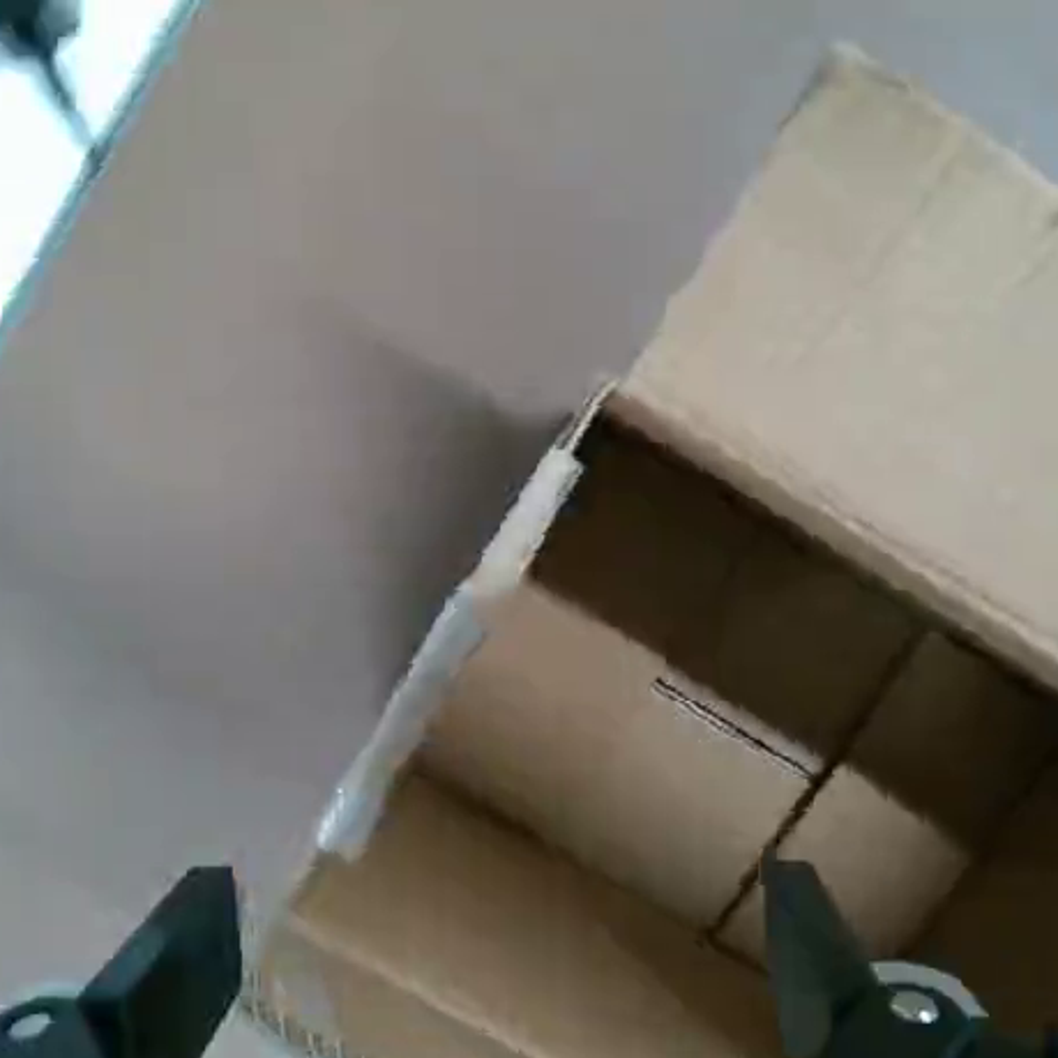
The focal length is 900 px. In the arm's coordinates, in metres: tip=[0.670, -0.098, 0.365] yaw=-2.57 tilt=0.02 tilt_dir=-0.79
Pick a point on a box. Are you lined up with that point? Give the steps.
Box: pixel (1019, 321)
Spot straight below the gripper: (548, 593)
Gap right in the image ≈ 0.144 m
Gap up in the image ≈ 0.113 m
Image right, in the arm's axes = (cos(yaw), sin(yaw)) = (cos(-2.57), sin(-2.57)) = (-0.841, -0.541)
Image up, in the arm's axes = (-sin(yaw), cos(yaw)) = (0.541, -0.841)
Move = gap right * image right + gap up * image up = 0.144 * (-0.841, -0.541) + 0.113 * (0.541, -0.841) = (-0.060, -0.173) m
Goal = tip + move = (0.670, -0.098) + (-0.060, -0.173) = (0.610, -0.271) m
Distance to move = sqrt((-0.060)^2 + (-0.173)^2) = 0.183 m
Lined up (within 0.02 m)? 0.183 >= 0.02, so no
